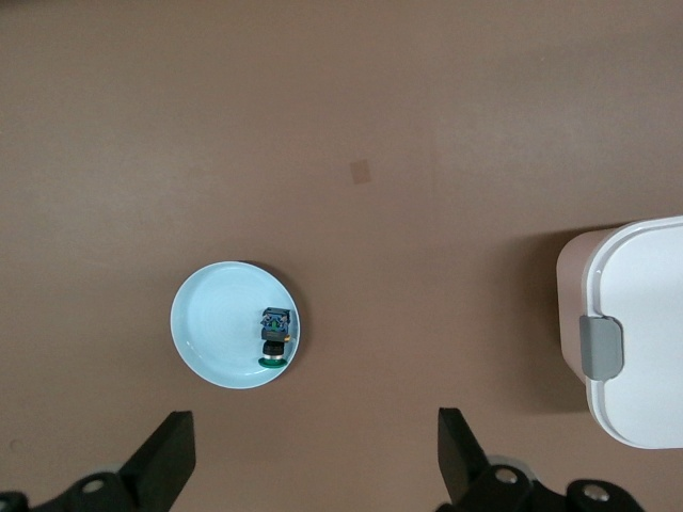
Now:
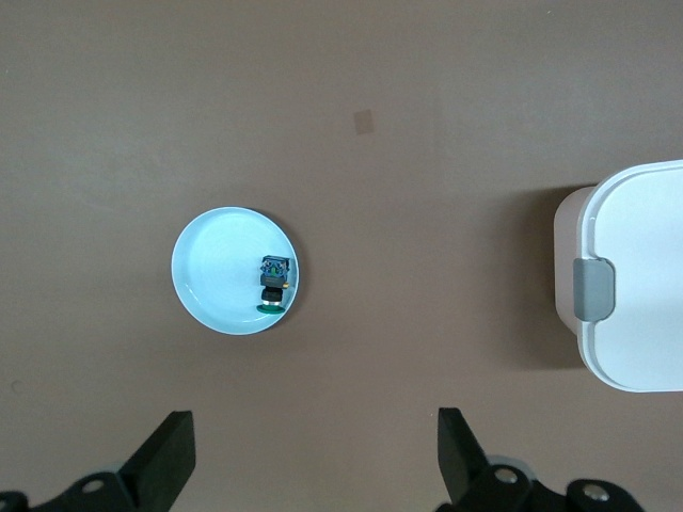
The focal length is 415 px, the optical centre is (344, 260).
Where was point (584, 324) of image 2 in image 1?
[593, 382]
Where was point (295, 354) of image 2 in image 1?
[298, 405]
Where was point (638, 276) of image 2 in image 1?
[646, 334]
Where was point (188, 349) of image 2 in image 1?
[190, 403]
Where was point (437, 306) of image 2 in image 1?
[441, 354]
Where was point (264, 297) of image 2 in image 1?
[265, 351]
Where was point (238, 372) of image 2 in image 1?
[241, 425]
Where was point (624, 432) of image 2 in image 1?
[639, 476]
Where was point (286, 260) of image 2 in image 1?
[287, 313]
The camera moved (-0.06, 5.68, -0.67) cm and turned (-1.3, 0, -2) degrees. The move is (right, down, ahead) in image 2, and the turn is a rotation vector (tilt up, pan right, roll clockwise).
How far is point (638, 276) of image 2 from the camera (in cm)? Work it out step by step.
Same point in image 1: (646, 334)
Lens distortion: small
Without the rotation = (646, 334) rotated by (1.3, 0, 2) degrees = (642, 335)
Parallax in y = 335 − 276 = 59 px
Pixels from centre = 335 − 260 = 75 px
Depth = (focal length × move down − pixels from centre × move ahead) / parallax = (415 × 5.68 − 75 × (-0.67)) / 59 = (2357.2 − (-50.25)) / 59 = 2407.45 / 59 = 40.8 cm
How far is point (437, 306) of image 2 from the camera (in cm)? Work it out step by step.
Same point in image 1: (441, 354)
Lens distortion: small
Without the rotation = (441, 354) rotated by (1.3, 0, 2) degrees = (437, 347)
Parallax in y = 347 − 306 = 41 px
Pixels from centre = 347 − 260 = 87 px
Depth = (focal length × move down − pixels from centre × move ahead) / parallax = (415 × 5.68 − 87 × (-0.67)) / 41 = (2357.2 − (-58.29)) / 41 = 2415.49 / 41 = 58.9 cm
